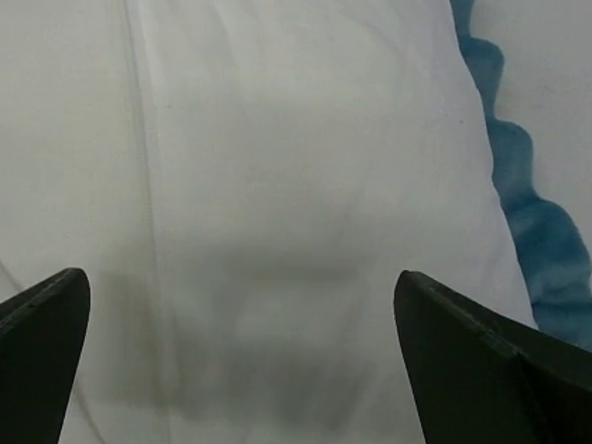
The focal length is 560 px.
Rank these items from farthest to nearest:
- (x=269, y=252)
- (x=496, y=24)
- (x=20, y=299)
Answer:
(x=496, y=24) → (x=269, y=252) → (x=20, y=299)

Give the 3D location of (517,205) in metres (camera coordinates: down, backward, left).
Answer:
(-0.008, -0.276, -0.105)

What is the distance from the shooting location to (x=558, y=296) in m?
0.280

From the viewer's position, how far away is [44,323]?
0.114 metres

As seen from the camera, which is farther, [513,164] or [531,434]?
[513,164]

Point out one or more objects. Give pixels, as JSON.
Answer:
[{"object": "ruffle", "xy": [527, 190]}]

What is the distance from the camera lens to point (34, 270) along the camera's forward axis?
0.215 metres

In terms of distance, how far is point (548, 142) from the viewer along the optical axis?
34.2 centimetres

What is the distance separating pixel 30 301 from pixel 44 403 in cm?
2.2

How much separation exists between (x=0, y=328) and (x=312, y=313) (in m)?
0.133

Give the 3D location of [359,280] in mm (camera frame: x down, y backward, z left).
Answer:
(22, -215, -24)

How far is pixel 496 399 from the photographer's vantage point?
91mm

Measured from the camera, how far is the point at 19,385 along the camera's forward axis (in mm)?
102

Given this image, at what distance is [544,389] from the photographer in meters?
0.077

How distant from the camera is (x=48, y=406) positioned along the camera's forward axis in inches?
4.60

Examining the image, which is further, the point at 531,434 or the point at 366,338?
the point at 366,338

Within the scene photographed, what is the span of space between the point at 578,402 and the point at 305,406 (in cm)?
15.8

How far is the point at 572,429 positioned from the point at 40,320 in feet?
0.316
